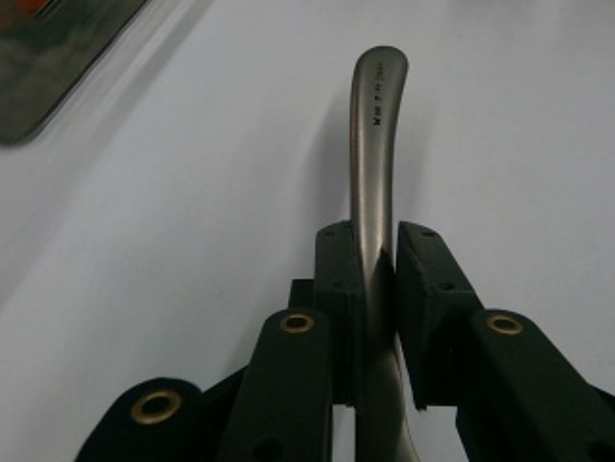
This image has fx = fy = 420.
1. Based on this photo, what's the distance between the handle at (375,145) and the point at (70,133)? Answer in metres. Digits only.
0.136
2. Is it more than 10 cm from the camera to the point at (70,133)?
Yes
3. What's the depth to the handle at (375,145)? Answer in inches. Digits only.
4.3
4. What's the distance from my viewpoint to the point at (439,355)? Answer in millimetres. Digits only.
73
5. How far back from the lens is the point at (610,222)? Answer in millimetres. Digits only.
150
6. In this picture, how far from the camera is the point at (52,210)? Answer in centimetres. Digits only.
16.2
